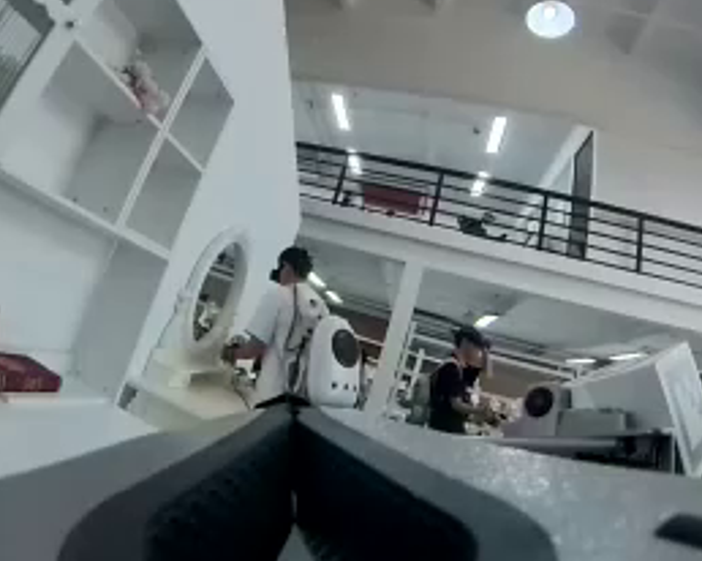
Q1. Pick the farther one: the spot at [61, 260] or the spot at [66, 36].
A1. spot at [61, 260]

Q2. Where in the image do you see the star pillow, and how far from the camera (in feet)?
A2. not in this picture

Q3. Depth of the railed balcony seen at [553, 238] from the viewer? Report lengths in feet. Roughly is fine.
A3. 17

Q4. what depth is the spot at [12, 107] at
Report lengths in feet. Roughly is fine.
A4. 2

